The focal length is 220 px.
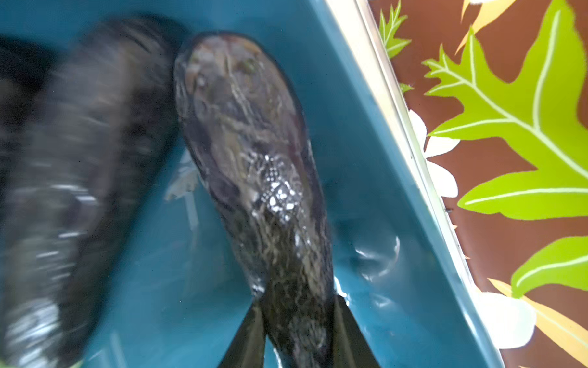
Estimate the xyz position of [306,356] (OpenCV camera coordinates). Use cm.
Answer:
(0.4, 5.7, 7.7)

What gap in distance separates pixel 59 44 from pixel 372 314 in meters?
0.19

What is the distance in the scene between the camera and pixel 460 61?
20.5 cm

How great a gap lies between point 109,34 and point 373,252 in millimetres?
141

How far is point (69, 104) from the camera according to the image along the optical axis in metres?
0.08

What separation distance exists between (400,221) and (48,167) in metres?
0.13

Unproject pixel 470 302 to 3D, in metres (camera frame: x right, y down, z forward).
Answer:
(0.068, 0.043, 0.084)

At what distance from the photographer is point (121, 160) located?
8.5 cm

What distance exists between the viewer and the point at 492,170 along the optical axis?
206 millimetres

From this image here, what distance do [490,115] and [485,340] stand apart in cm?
19.0

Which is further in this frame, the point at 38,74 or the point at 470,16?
the point at 470,16

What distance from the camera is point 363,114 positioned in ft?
0.27

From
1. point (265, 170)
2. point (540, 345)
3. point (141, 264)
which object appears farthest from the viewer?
point (540, 345)

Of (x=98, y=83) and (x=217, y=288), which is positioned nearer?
(x=98, y=83)

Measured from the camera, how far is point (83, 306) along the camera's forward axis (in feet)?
0.28

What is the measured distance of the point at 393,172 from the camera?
0.08 m

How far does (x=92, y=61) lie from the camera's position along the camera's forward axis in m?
0.08

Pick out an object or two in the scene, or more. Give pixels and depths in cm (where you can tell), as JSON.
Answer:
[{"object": "bin", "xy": [382, 179], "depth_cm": 8.7}, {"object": "eggplant", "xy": [254, 142]}]
